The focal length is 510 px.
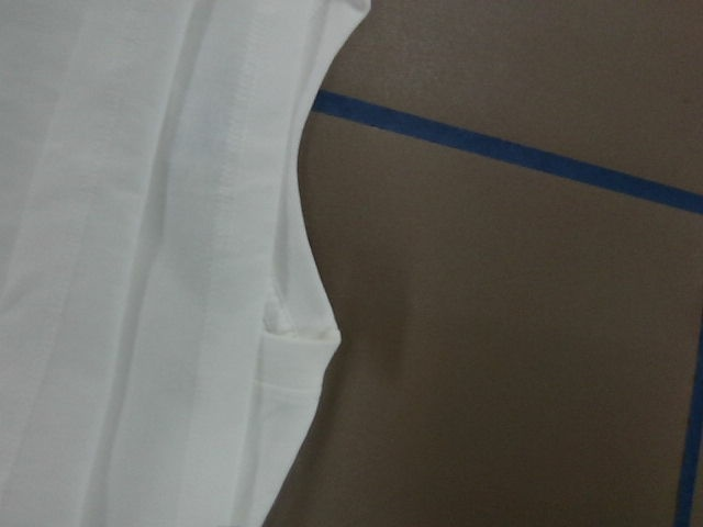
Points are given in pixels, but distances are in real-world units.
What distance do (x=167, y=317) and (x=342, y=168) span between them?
9.4 centimetres

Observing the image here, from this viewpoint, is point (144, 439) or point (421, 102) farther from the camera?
point (421, 102)

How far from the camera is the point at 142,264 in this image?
0.20m

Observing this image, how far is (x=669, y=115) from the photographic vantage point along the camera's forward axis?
262 millimetres

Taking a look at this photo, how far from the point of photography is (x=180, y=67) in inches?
7.90

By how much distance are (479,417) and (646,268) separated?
11.6 centimetres

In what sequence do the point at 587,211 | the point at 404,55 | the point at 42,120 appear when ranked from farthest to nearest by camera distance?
the point at 587,211
the point at 404,55
the point at 42,120

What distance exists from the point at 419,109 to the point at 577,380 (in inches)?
5.86

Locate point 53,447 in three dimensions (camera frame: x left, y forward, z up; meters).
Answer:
(0.110, 0.185, -0.068)

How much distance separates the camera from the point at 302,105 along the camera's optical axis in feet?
0.70

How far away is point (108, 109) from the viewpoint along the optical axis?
7.57 inches

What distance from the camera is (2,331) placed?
0.599ft

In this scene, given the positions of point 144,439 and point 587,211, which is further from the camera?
point 587,211

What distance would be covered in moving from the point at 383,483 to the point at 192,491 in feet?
0.26

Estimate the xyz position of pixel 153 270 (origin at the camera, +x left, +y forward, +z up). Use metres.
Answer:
(0.077, 0.196, -0.003)

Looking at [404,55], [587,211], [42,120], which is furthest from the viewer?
[587,211]

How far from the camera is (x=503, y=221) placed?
237 millimetres

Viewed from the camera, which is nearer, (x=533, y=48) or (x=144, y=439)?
(x=144, y=439)

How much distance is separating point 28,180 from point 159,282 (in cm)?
5.9

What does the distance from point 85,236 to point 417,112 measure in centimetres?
14.6

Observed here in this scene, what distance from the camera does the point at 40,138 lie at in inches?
7.36

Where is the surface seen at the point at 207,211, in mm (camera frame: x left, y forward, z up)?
(58, 201, 20)

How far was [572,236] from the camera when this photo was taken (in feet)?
0.81
